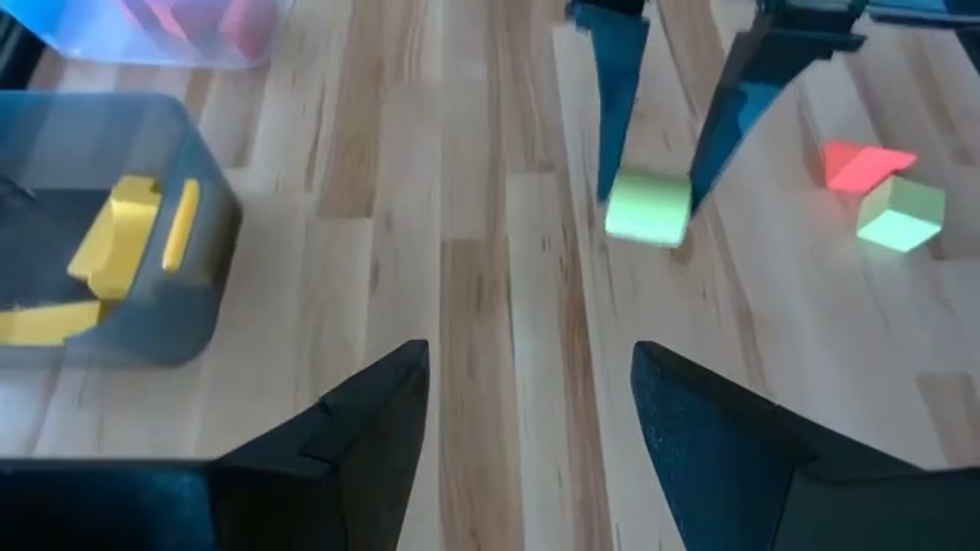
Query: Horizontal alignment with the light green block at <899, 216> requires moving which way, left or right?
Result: Right.
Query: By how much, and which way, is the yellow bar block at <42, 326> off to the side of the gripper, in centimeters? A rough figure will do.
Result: Left by 26cm.
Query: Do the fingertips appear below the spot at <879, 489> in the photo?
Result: No.
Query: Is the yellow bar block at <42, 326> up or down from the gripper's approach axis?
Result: Down.
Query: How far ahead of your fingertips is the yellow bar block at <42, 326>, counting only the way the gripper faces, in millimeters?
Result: Approximately 152mm.
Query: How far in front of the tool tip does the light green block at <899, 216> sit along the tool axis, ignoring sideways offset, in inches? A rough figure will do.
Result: Approximately 7in.
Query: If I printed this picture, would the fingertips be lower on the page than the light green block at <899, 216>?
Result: Yes.
